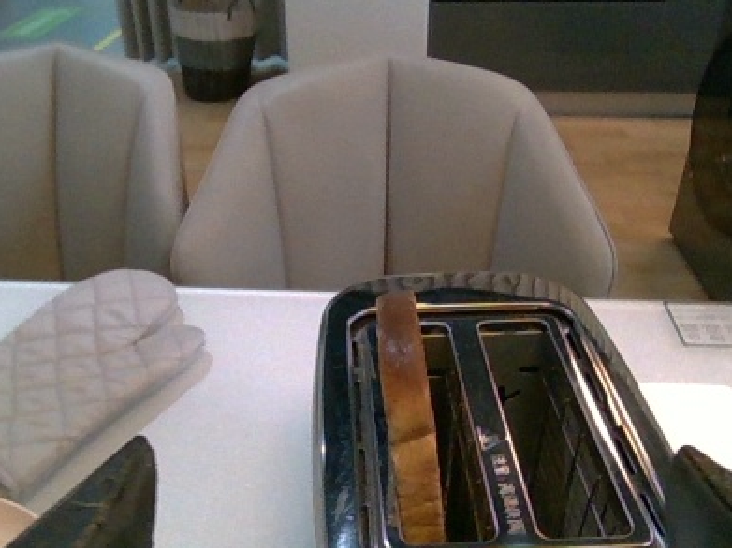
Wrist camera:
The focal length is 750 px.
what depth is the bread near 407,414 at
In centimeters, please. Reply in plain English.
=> From the lens, the bread near 407,414 is about 31.2 cm away.
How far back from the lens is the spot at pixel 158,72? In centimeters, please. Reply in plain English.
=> The distance from the camera to the spot at pixel 158,72 is 94.9 cm.
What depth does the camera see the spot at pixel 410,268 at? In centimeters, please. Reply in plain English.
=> In this image, the depth of the spot at pixel 410,268 is roughly 94.6 cm.
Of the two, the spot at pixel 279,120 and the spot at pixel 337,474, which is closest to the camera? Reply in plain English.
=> When the spot at pixel 279,120 and the spot at pixel 337,474 are compared by distance to the camera, the closer is the spot at pixel 337,474.
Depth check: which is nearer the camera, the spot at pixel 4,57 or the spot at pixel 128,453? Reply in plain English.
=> Between the spot at pixel 4,57 and the spot at pixel 128,453, the lens is nearest to the spot at pixel 128,453.
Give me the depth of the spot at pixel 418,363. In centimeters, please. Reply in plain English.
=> The range from the camera to the spot at pixel 418,363 is 33.2 cm.
